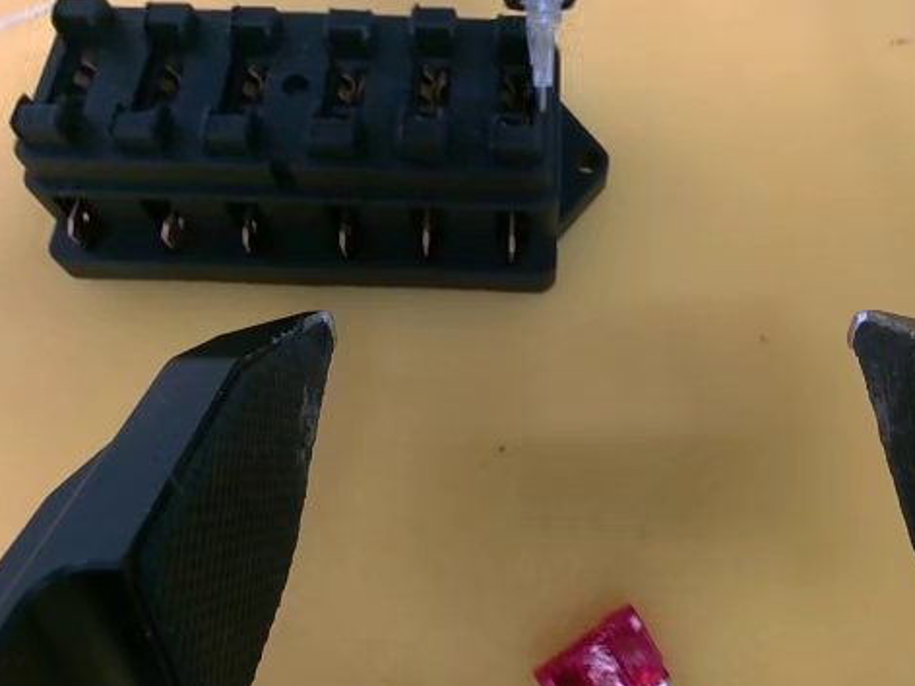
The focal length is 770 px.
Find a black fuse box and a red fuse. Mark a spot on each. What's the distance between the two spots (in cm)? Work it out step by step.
Black fuse box: pixel (243, 144), depth ≈ 11.6 cm
Red fuse: pixel (613, 675), depth ≈ 10.4 cm
Offset across the image ≈ 9.3 cm
Depth offset = 11.6 - 10.4 = 1.2 cm
Distance = √(offset across the image² + depth offset²) = √(9.3² + 1.2²) = 9.4 cm
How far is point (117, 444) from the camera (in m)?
0.07
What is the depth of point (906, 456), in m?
0.09
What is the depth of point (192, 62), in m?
0.13
